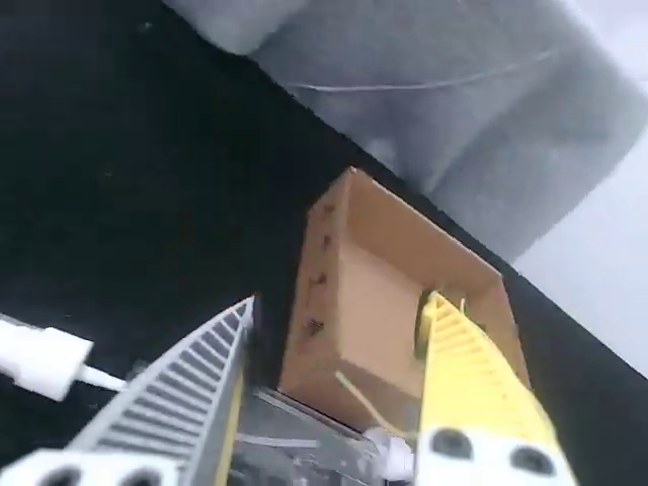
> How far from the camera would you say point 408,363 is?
Approx. 12.2 inches
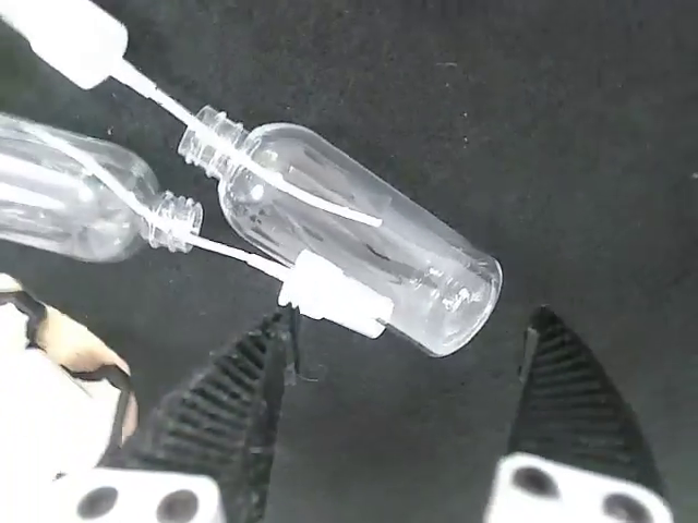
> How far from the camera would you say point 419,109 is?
Approx. 6.4 inches
